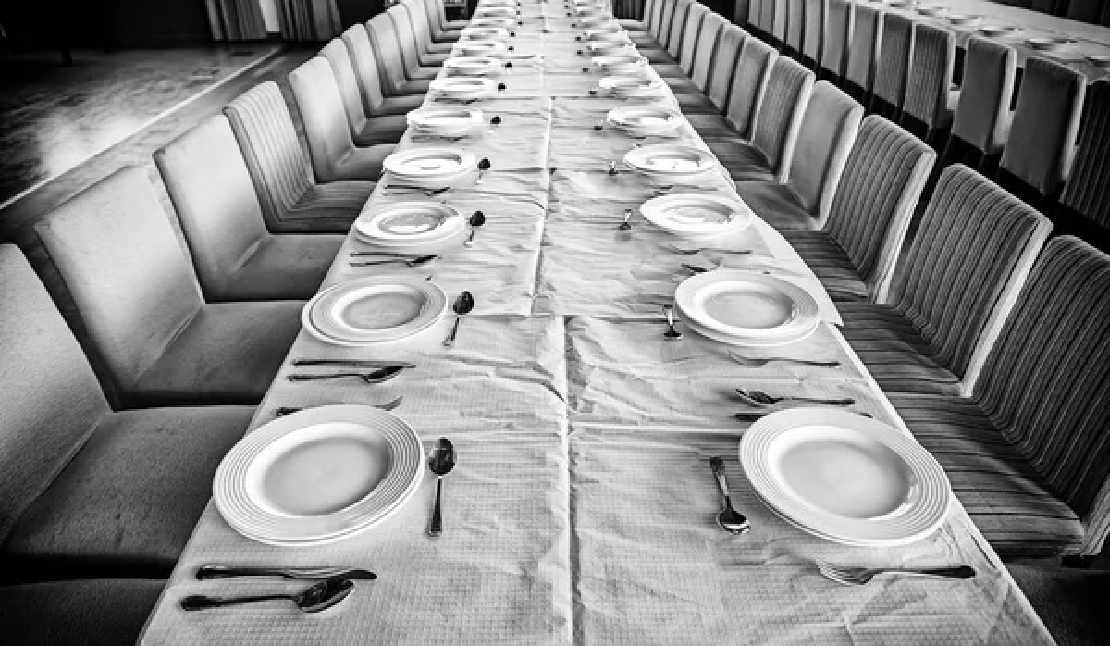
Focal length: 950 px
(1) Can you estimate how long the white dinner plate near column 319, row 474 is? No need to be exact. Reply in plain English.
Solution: Looks like 0.27 meters.
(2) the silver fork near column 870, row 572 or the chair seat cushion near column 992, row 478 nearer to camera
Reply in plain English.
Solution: The silver fork sits closer.
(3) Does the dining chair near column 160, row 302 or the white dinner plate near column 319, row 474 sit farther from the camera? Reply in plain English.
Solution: The dining chair is deeper.
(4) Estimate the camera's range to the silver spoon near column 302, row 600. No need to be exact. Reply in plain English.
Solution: Roughly 1.04 meters from the viewpoint.
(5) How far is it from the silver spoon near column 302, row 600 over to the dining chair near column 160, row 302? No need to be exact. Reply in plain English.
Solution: roughly 1.11 meters
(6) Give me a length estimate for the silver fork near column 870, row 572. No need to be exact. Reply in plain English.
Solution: I make the silver fork near column 870, row 572 about 0.18 meters.
